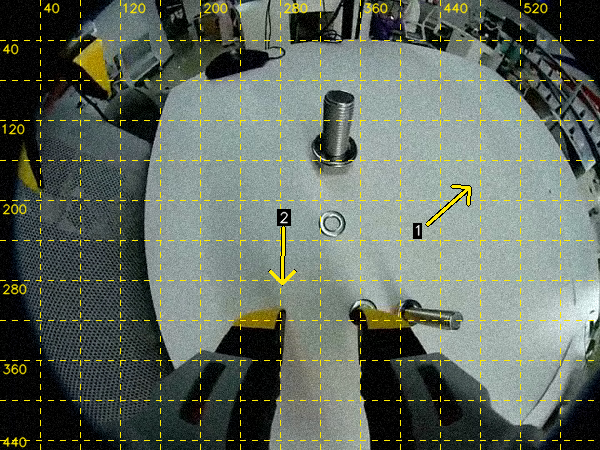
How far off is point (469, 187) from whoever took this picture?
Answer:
about 15.7 centimetres
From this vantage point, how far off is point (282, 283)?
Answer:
about 13.3 centimetres
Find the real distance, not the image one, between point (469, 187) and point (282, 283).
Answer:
about 20.3 centimetres
